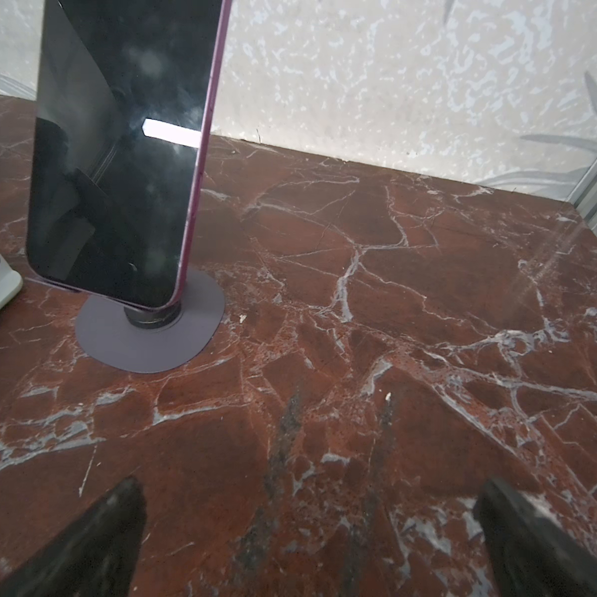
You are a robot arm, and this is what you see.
Input: How far is the round grey stand near x=125, y=347 from my fingertips in centimeters? Digits only.
Output: 14.7
Input: Give me the in-plane correction for aiming the gripper at the phone near x=128, y=73. Report lengths in centimeters.
Output: left by 7.0; up by 10.3
Input: please estimate depth for the phone near x=128, y=73
Report lengths in centimeters. Digits only.
Output: 13.5
